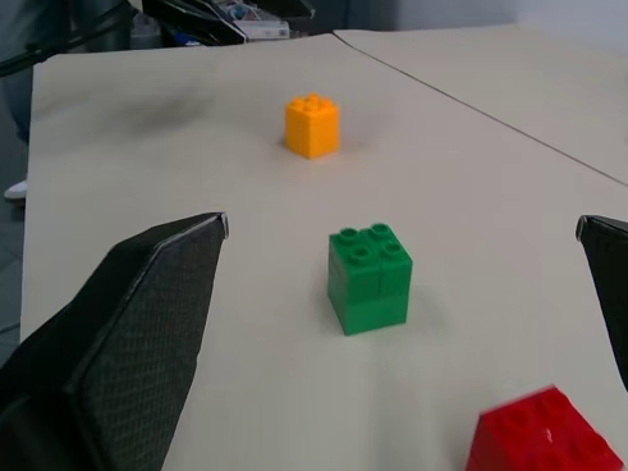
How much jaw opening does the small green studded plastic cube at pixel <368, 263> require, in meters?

0.038 m

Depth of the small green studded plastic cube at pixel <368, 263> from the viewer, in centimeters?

22.0 cm

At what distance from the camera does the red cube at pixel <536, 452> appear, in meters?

0.148 m

